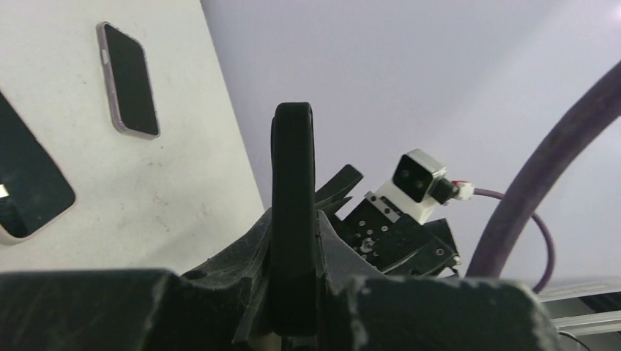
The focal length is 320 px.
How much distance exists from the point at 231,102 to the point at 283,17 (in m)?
0.242

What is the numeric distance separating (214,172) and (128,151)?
209mm

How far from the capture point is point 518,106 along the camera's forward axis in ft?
2.366

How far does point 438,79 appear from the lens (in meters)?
0.732

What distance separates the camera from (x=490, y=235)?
0.293ft

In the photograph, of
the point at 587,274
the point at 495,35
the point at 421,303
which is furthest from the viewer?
the point at 587,274

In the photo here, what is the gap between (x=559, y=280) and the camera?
81.2cm

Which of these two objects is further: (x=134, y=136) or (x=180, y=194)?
(x=180, y=194)

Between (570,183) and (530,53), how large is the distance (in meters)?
0.332

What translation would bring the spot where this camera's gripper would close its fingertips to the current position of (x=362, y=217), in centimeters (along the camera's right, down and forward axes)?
(6.2, 2.3, 18.7)

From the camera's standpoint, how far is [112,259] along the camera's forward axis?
0.343 metres

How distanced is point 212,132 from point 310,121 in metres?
0.571

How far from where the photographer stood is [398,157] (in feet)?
2.535

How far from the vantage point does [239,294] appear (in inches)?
2.31

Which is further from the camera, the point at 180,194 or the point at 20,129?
the point at 180,194

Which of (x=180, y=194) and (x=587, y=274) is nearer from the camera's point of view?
(x=180, y=194)

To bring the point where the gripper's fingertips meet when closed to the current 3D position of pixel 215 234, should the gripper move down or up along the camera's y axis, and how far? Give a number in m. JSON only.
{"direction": "down", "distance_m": 0.079}

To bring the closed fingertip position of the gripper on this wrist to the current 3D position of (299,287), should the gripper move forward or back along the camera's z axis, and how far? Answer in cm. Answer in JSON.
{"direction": "back", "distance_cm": 6.7}

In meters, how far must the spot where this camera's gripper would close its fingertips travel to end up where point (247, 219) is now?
0.564

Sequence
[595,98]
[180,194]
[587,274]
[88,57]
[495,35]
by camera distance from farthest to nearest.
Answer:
[587,274] > [495,35] > [180,194] > [88,57] > [595,98]

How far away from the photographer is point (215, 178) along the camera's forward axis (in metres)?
0.603

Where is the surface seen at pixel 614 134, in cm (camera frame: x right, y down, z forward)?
(71.5, -10.6, 73.2)

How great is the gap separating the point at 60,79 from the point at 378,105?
0.611 metres

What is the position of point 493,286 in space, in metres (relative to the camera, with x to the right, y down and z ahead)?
(0.019, 0.011, 0.033)

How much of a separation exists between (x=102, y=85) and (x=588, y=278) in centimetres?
111.8

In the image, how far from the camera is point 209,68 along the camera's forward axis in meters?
0.693

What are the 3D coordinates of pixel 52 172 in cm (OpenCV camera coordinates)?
(-23.8, -0.7, 29.1)
